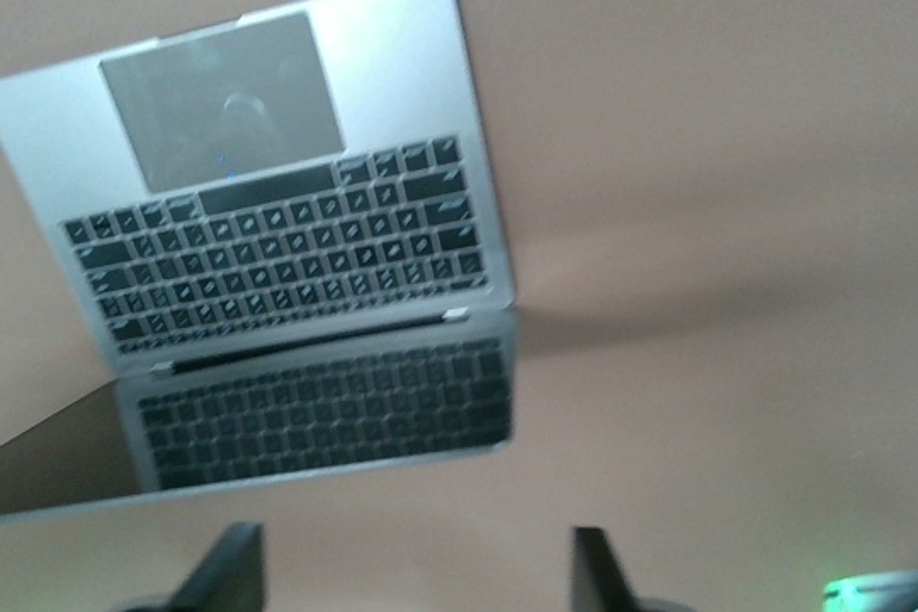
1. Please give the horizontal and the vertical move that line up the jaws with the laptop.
12.0 cm to the left, 10.8 cm up
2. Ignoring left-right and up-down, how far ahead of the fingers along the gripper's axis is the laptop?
27.7 cm
